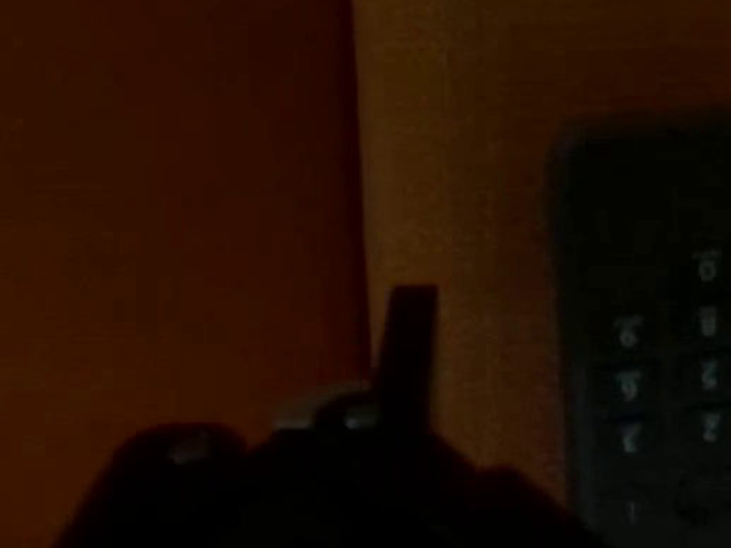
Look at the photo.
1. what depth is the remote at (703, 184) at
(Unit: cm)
16.4
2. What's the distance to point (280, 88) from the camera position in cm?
36.8
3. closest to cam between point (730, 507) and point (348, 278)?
point (730, 507)
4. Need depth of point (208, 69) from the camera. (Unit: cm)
36.6
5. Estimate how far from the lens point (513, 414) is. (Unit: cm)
19.4
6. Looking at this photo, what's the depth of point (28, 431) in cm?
39.5
